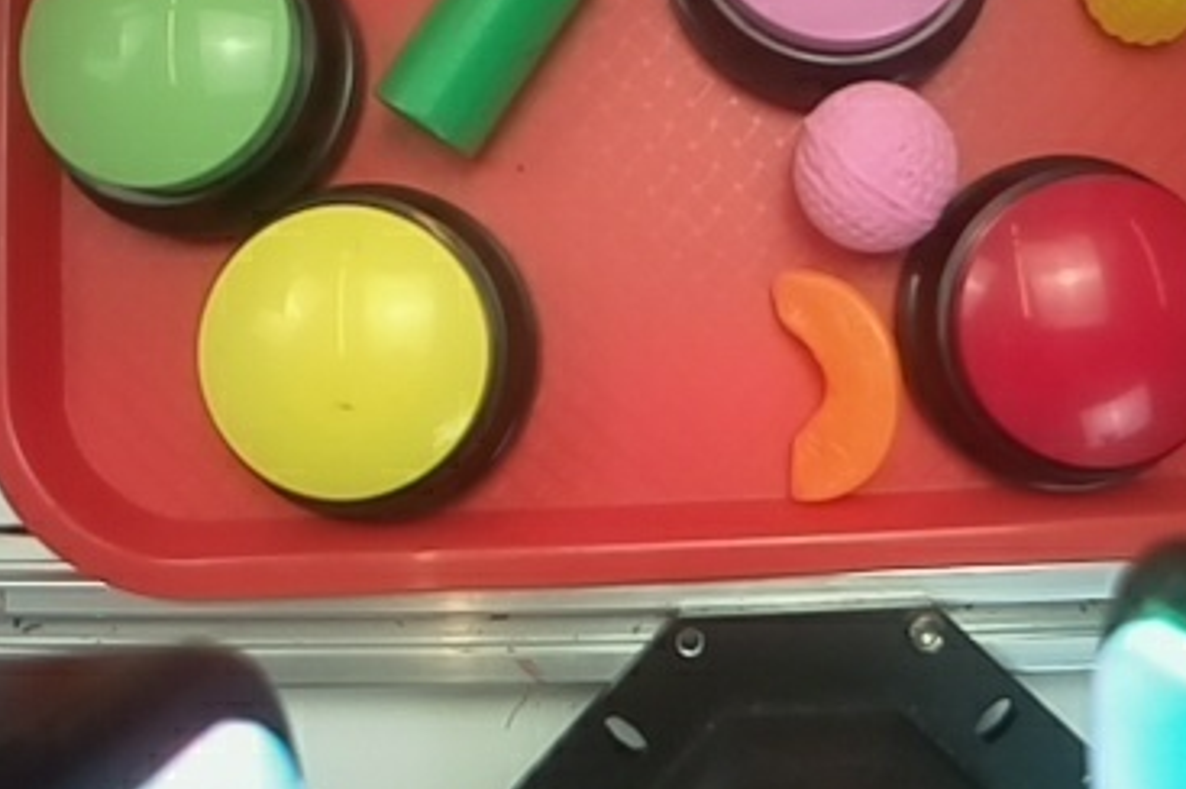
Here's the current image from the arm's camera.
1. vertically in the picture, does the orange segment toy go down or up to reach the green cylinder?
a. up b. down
a
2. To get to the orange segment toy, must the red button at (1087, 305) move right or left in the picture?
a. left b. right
a
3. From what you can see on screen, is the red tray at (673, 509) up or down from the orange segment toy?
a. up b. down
b
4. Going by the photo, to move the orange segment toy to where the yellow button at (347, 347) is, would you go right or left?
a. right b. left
b
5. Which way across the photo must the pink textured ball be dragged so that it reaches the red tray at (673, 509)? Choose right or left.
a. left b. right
a
